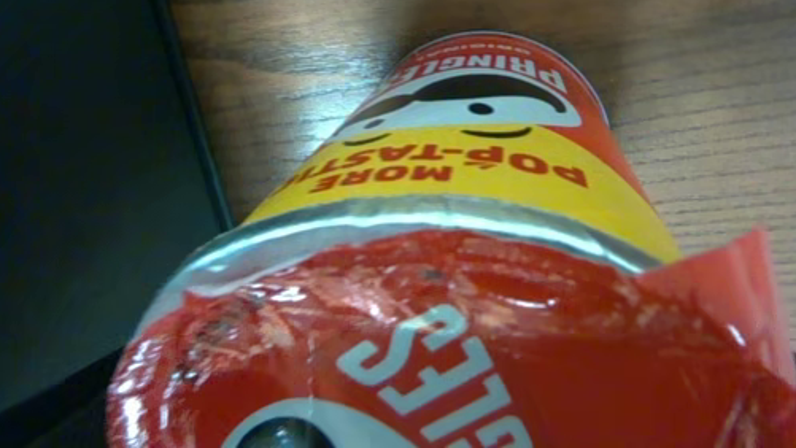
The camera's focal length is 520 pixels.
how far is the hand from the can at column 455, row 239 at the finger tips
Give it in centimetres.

5.1 centimetres

